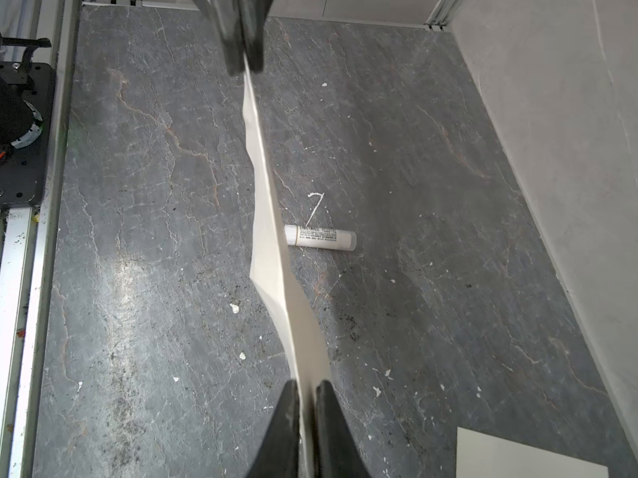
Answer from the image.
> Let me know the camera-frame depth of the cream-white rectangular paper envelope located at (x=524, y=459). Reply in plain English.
The cream-white rectangular paper envelope located at (x=524, y=459) is at a depth of 34.7 centimeters.
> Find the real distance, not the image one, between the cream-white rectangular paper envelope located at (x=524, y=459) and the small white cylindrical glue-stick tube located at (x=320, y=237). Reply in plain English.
The Euclidean distance from the cream-white rectangular paper envelope located at (x=524, y=459) to the small white cylindrical glue-stick tube located at (x=320, y=237) measures 36.7 centimeters.
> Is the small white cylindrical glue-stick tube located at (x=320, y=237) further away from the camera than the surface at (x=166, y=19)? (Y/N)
N
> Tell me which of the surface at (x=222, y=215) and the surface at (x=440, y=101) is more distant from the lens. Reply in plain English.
Of the surface at (x=222, y=215) and the surface at (x=440, y=101), the one sitting further away is the surface at (x=440, y=101).
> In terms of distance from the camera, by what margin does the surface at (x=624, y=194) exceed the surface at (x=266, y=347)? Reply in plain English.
Behind the surface at (x=266, y=347), at a greater camera distance, sits the surface at (x=624, y=194), by 7.8 centimeters.
